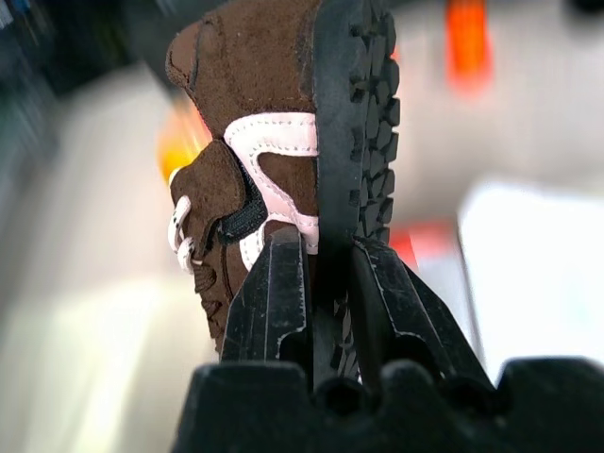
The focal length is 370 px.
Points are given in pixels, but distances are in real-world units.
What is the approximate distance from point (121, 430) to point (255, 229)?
0.775 ft

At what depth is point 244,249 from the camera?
0.415 ft

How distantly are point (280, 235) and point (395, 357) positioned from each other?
0.044 metres

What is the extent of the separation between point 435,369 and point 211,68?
0.316ft

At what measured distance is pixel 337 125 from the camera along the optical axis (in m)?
0.088

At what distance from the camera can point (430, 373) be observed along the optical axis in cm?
6.1

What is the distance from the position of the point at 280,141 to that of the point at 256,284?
0.134 feet

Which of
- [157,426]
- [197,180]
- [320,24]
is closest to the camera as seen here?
[320,24]

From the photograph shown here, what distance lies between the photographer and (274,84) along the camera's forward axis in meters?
0.094

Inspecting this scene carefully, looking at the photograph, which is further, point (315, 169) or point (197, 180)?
point (197, 180)

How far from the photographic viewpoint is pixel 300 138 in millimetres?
93

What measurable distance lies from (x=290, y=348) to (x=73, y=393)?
0.319m

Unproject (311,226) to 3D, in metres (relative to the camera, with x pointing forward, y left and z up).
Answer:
(0.098, -0.004, 0.000)

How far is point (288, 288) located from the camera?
0.072 metres

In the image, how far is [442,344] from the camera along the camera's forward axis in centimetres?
6.3

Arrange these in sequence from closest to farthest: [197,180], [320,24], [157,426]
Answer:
[320,24]
[197,180]
[157,426]

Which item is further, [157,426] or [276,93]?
[157,426]

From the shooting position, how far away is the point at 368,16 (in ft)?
0.294

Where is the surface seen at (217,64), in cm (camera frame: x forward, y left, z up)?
(10.6, 2.3, 4.6)

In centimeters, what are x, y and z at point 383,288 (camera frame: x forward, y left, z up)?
(7.3, -1.7, -1.2)

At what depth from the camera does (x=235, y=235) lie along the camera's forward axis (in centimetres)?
12.9

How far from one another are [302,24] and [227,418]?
8.4cm

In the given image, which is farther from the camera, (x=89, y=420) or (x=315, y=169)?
(x=89, y=420)
